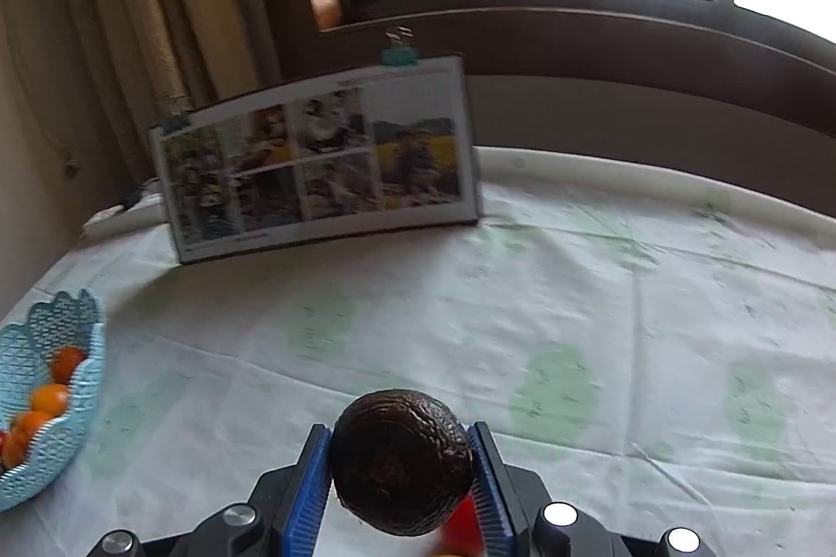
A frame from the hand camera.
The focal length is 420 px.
> If the two objects were actually the same size, which would look bigger in the image, the small red fruit @ (459,533) or the dark avocado @ (399,460)?
(1) the small red fruit (2) the dark avocado
2
> First claim: the dark avocado @ (399,460) is nearer the camera than the small red fruit @ (459,533). Second claim: the small red fruit @ (459,533) is nearer the camera than the dark avocado @ (399,460). Which is true, the first claim or the second claim?
(1) the second claim (2) the first claim
2
